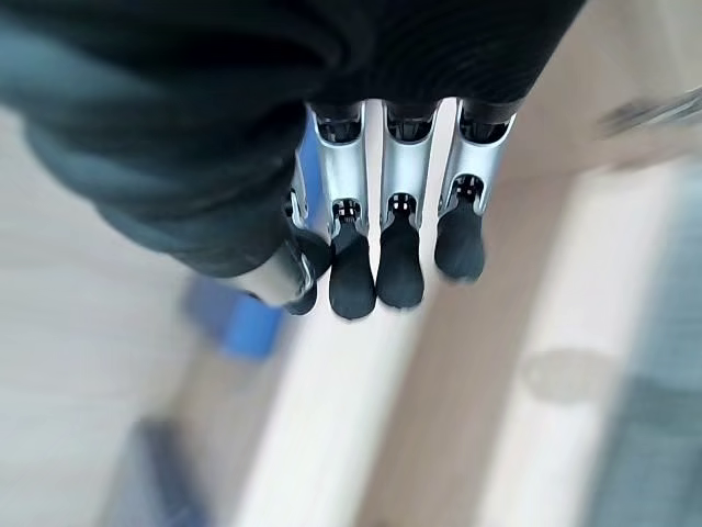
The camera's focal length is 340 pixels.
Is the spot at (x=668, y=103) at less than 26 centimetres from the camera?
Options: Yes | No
No
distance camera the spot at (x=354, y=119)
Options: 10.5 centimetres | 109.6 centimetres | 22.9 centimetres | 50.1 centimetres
10.5 centimetres
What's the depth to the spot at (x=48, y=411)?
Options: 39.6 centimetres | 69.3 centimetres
39.6 centimetres
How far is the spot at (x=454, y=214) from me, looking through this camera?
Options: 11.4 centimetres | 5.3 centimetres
11.4 centimetres
